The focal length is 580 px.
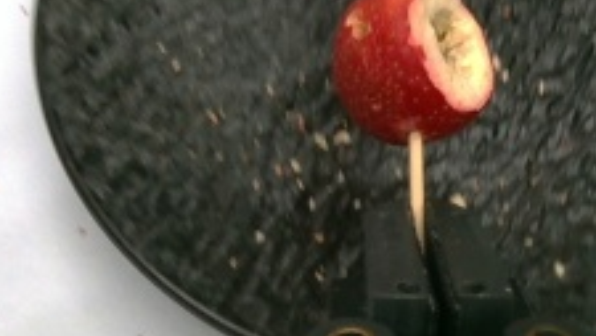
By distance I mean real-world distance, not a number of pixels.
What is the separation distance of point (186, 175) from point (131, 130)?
0.058ft

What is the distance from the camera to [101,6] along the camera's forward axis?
0.162 meters

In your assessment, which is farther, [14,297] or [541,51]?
[541,51]

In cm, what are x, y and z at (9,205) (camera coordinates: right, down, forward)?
(-7.5, 1.0, 15.7)

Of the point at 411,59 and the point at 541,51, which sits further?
the point at 541,51

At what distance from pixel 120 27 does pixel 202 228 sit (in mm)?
63

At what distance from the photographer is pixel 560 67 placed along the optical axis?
6.50 inches

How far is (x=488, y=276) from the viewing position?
0.256 feet

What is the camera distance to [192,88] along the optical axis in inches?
6.17

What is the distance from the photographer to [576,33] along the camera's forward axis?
17.0 centimetres

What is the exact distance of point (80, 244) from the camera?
0.153 m

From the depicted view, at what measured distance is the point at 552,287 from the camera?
0.424 ft

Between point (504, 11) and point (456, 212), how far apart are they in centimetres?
10.2

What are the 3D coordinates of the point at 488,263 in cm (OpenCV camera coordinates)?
(2.8, 1.4, 8.1)

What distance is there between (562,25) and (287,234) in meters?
0.108

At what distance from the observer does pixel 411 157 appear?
3.85 inches

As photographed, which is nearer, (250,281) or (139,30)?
(250,281)
